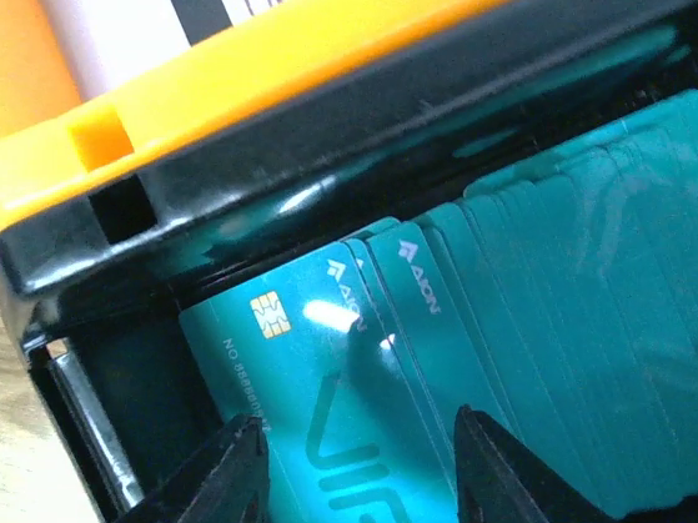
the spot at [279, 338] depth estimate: 11.9 centimeters.
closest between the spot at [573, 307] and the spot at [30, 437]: The spot at [573, 307].
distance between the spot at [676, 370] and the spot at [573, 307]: 2.8 centimeters.
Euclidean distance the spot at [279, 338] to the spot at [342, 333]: 1.6 centimeters.
